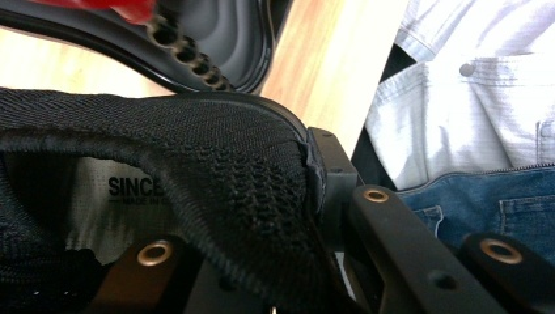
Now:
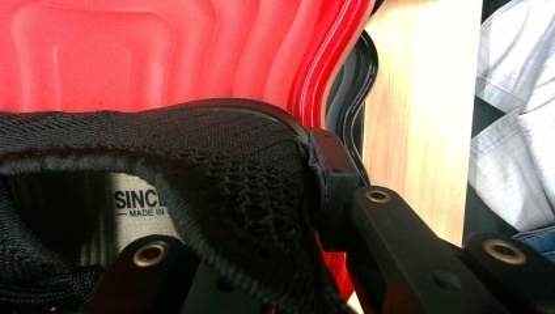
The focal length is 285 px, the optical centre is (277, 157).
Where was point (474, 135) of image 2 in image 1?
[383, 79]
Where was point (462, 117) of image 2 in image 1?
[380, 49]
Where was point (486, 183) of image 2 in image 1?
[381, 132]
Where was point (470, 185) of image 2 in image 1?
[366, 131]
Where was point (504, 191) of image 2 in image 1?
[394, 143]
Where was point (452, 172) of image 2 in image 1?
[355, 103]
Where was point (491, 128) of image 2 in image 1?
[401, 75]
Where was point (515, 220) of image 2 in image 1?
[396, 173]
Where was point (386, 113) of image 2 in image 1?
[309, 22]
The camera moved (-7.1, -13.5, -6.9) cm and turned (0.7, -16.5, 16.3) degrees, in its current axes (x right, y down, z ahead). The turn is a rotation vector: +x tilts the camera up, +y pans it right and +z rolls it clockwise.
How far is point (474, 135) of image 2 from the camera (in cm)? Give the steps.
Same point in image 1: (383, 79)
Lens distortion: small
Corrected for the turn = (383, 79) rotated by (-0.7, 16.5, -16.3) degrees = (457, 28)
Disparity in y = 28 − 135 = -107 px
Pixels from centre = 28 − 157 = -129 px
Depth = (focal length × move down − pixels from centre × move ahead) / disparity = (285 × (-13.5) − (-129) × (-6.9)) / (-107) = (-3847.5 − 890.1) / (-107) = -4737.6 / (-107) = 44.3 cm
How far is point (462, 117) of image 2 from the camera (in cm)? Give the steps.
Same point in image 1: (380, 49)
Lens distortion: small
Corrected for the turn = (380, 49) rotated by (-0.7, 16.5, -16.3) degrees = (442, -3)
Disparity in y = -3 − 117 = -120 px
Pixels from centre = -3 − 157 = -160 px
Depth = (focal length × move down − pixels from centre × move ahead) / disparity = (285 × (-13.5) − (-160) × (-6.9)) / (-120) = (-3847.5 − 1104) / (-120) = -4951.5 / (-120) = 41.3 cm
